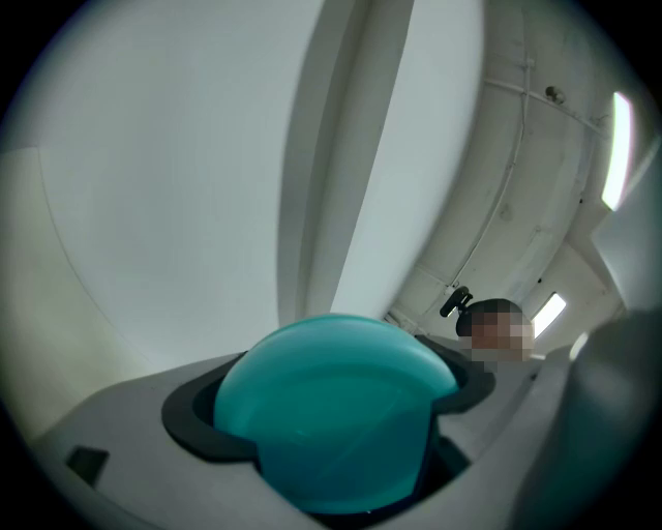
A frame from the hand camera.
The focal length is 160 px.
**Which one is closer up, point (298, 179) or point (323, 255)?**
Point (298, 179).

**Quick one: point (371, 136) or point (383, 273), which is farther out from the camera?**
Point (383, 273).

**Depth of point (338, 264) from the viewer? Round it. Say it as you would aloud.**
Fifty-two centimetres.

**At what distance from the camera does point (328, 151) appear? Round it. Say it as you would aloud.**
Forty-one centimetres.

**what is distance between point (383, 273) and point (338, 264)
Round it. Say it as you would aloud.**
Forty-nine centimetres.

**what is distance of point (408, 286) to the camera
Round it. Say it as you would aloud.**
Two hundred five centimetres.

